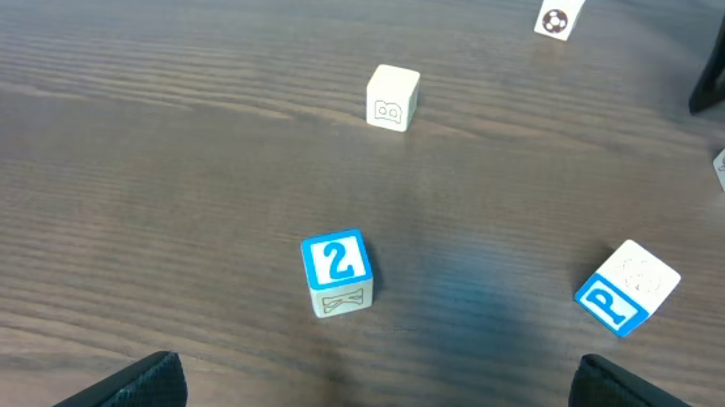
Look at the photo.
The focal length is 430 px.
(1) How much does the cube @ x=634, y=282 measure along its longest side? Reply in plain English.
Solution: Maybe 41 millimetres.
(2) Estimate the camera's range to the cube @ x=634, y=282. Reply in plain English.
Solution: 200 millimetres or so.
